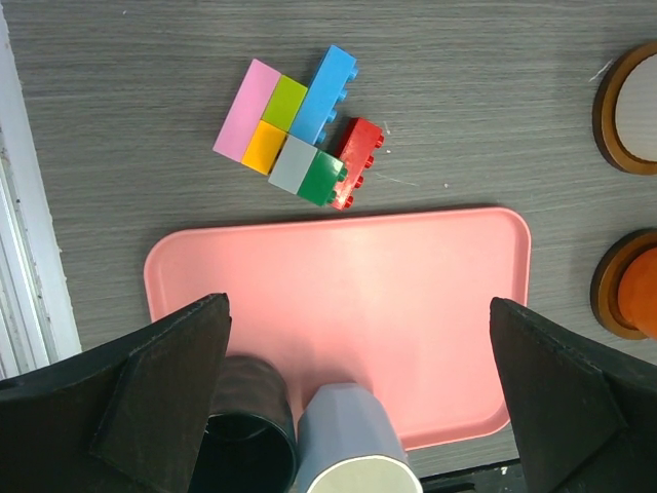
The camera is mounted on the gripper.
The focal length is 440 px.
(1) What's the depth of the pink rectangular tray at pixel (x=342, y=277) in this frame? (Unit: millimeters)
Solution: 362
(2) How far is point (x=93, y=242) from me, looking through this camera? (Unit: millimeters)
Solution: 333
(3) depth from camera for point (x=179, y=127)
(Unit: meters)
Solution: 0.320
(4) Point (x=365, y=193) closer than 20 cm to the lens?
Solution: nope
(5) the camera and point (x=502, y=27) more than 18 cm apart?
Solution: yep
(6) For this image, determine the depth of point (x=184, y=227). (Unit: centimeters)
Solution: 33.8
